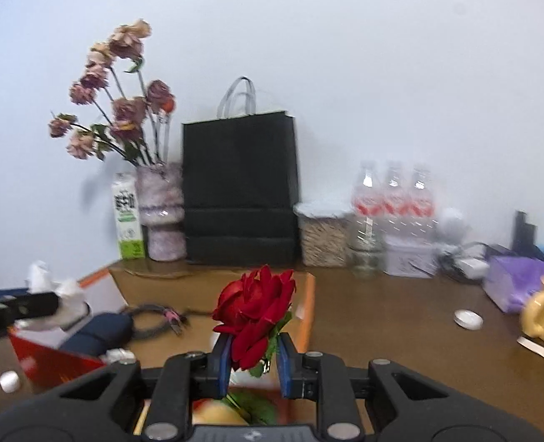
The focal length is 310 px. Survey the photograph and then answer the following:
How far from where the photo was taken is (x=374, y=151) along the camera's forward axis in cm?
68.3

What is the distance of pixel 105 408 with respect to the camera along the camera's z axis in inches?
2.09

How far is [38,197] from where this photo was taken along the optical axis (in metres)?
0.974

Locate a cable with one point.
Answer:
[157,317]

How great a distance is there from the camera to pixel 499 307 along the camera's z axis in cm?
40.9

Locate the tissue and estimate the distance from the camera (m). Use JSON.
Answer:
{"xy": [63, 295], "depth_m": 0.192}

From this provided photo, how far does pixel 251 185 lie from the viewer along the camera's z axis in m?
0.652

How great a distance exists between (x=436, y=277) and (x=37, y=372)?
2.244ft

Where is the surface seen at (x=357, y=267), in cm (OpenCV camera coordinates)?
(17.3, 9.0, 60.6)

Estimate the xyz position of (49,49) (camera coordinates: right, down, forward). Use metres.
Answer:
(-0.836, -0.719, 0.841)

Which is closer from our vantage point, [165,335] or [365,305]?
[165,335]

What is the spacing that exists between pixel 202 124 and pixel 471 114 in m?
0.633

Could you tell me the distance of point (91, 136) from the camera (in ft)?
2.076

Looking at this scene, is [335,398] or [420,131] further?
[420,131]

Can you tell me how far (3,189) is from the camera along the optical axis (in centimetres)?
103.4

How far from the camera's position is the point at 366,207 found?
64.8 cm

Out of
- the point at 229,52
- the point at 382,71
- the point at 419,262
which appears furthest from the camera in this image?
the point at 229,52

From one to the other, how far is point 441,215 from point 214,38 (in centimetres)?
70.6

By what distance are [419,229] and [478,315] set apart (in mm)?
268
